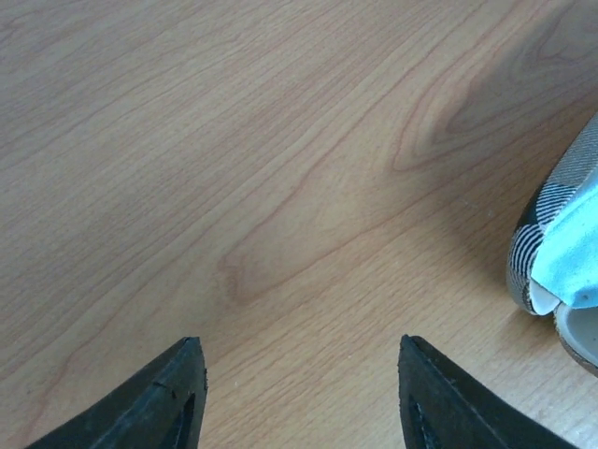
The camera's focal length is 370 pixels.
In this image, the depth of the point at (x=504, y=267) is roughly 16.1 cm.
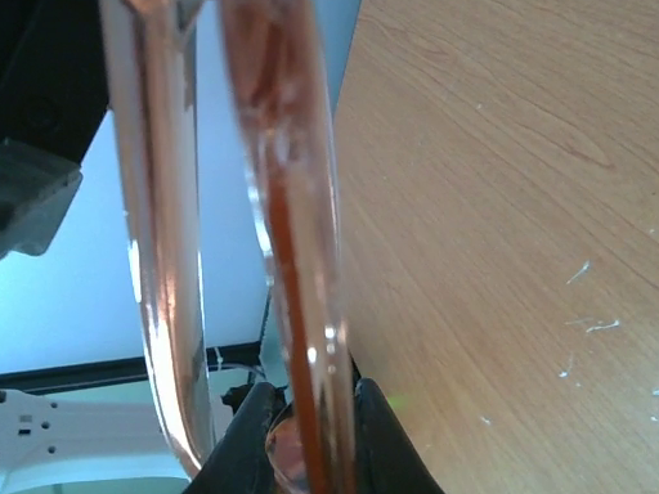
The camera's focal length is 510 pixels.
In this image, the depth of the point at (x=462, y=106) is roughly 35.4 cm.
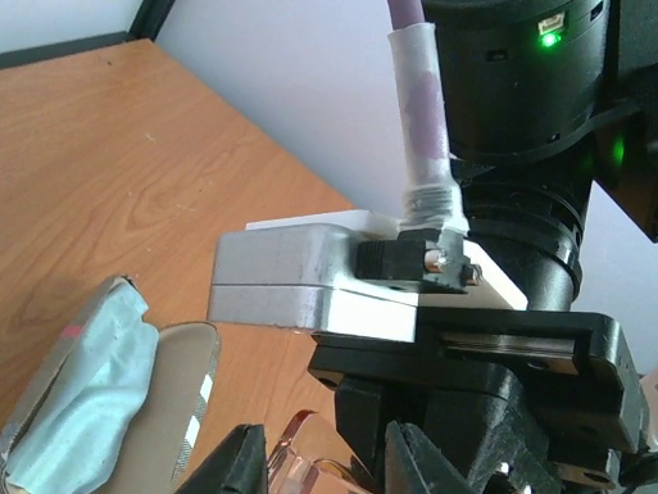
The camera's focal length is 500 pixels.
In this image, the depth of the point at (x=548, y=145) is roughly 16.8 cm.
